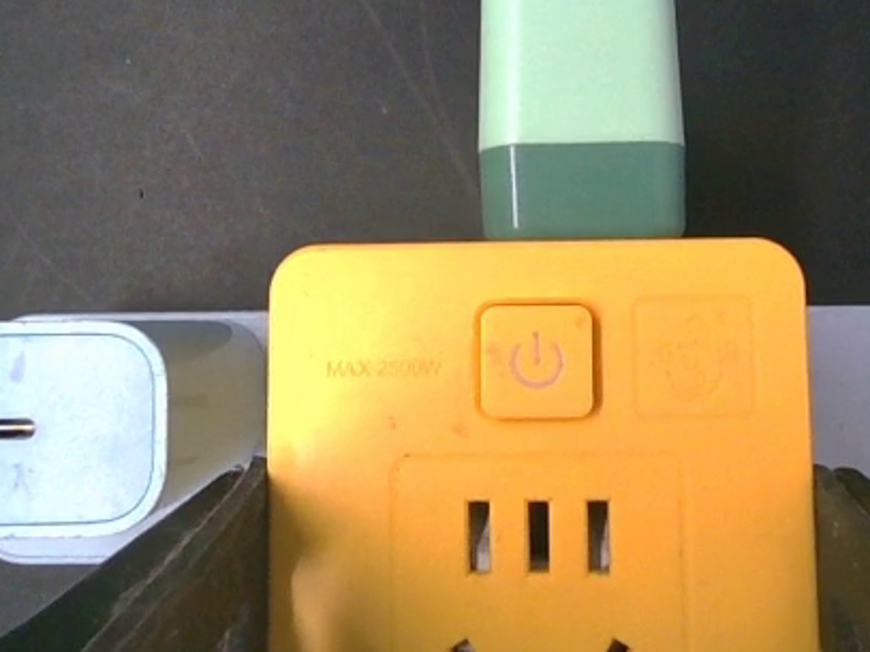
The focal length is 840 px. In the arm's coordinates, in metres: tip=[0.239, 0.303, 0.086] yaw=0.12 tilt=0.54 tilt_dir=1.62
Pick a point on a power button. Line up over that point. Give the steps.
Power button: pixel (535, 347)
Where the gripper would land: (539, 514)
Offset right in the picture ≈ -0.001 m
Offset up in the picture ≈ 0.020 m
Picture right, in the arm's axes = (cos(yaw), sin(yaw)) = (cos(0.12), sin(0.12)) = (0.993, 0.120)
Picture up, in the arm's axes = (-sin(yaw), cos(yaw)) = (-0.120, 0.993)
Move = offset right × picture right + offset up × picture up = -0.001 × (0.993, 0.120) + 0.020 × (-0.120, 0.993) = (-0.003, 0.020) m
Goal = tip + move = (0.239, 0.303) + (-0.003, 0.020) = (0.236, 0.323) m
Distance to move = √((-0.003)² + 0.020²) = 0.02022 m
Lined up before the move (within 0.02 m)? 0.02022 ≥ 0.02, so no
